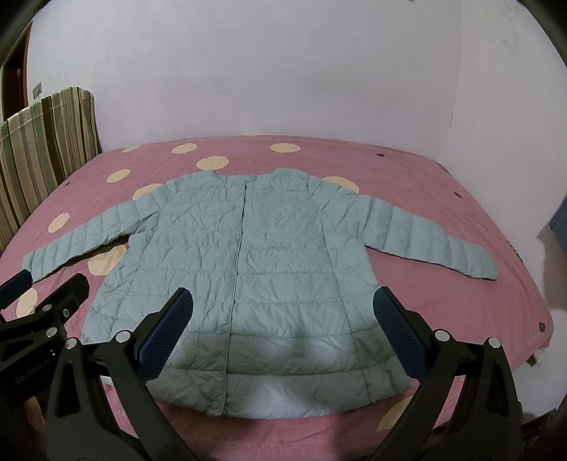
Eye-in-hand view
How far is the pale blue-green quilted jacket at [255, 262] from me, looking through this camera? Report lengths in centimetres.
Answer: 32.8 cm
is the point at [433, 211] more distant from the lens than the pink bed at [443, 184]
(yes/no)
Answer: no
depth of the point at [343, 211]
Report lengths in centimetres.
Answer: 44.4 cm
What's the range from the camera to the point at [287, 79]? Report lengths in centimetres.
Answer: 71.2 cm
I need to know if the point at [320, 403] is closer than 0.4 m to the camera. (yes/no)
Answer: yes
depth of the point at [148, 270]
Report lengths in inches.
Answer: 11.7 in
